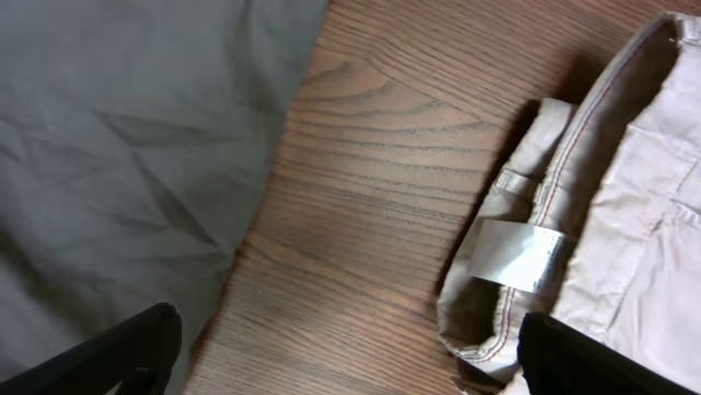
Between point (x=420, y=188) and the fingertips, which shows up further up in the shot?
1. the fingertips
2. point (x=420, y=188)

2

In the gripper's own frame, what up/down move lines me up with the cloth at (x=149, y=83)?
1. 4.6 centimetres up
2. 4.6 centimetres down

1

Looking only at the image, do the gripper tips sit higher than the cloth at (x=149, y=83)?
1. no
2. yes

1

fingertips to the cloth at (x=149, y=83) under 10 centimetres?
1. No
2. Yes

1

